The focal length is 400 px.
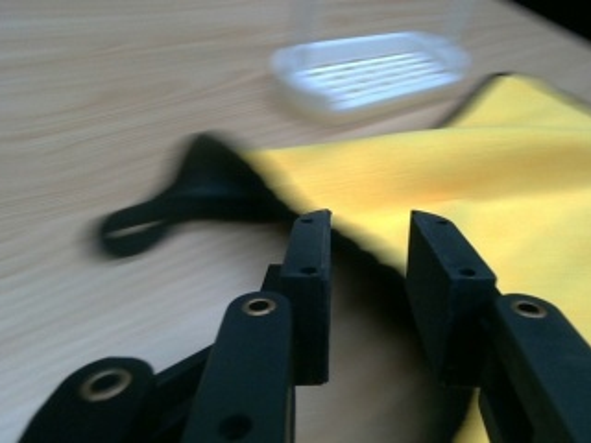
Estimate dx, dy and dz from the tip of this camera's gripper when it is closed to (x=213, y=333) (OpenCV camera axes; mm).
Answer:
(-53, 37, 53)

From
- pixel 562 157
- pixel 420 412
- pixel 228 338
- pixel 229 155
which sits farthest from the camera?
pixel 562 157

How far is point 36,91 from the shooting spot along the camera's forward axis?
0.831 feet

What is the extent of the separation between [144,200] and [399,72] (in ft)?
0.73

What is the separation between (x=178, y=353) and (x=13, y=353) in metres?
0.06

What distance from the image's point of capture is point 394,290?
18.9 cm

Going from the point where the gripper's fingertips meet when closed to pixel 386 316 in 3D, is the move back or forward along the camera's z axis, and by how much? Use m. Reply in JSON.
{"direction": "forward", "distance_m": 0.067}

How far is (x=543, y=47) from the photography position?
45.0 cm

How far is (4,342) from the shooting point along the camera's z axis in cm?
15.4

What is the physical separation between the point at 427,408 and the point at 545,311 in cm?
10.8

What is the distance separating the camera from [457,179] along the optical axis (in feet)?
0.75

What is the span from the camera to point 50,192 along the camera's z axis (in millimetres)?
202

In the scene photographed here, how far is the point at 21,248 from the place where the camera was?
7.11 inches

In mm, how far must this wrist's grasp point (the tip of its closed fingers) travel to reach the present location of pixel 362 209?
99

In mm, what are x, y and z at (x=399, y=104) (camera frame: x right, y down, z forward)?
(79, -88, 296)

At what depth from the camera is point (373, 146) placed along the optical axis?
221 millimetres

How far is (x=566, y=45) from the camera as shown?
0.47m

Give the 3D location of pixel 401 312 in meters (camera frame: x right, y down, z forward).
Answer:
(0.049, 0.042, 0.182)

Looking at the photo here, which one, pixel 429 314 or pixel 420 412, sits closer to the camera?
pixel 429 314

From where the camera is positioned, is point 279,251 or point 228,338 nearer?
point 228,338

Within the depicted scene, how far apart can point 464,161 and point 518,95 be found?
16.7 cm

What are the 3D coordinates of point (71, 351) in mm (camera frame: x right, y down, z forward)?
(-82, 48, 154)

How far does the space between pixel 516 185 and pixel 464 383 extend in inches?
8.06

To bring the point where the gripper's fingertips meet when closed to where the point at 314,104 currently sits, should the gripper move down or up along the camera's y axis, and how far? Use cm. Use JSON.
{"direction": "up", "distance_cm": 8.3}

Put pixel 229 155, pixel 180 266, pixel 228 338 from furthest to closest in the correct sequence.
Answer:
1. pixel 229 155
2. pixel 180 266
3. pixel 228 338

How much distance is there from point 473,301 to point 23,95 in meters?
0.28

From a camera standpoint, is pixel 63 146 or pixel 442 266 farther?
pixel 63 146
